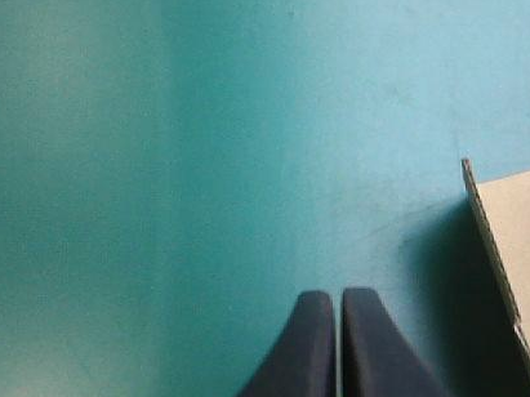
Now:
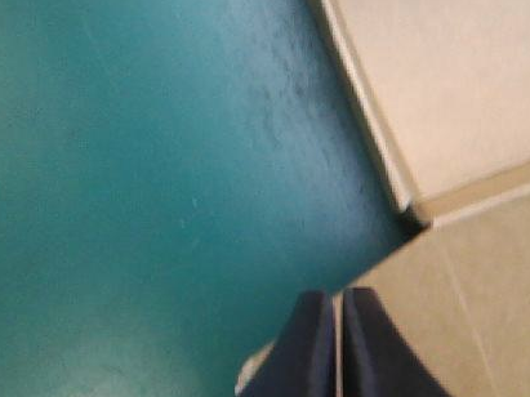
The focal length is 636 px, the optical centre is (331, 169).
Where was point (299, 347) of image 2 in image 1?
on the gripper
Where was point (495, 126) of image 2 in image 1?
out of view
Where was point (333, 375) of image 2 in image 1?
on the gripper
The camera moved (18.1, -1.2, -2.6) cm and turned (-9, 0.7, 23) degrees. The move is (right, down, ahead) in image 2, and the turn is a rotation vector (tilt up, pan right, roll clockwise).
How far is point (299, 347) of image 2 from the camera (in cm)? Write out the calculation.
In image 1: it moves with the camera, so can't triangulate
Estimated depth ≈ 9.3 cm
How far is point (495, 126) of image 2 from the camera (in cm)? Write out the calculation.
In image 1: out of view, so can't triangulate
Estimated depth ≈ 34.3 cm
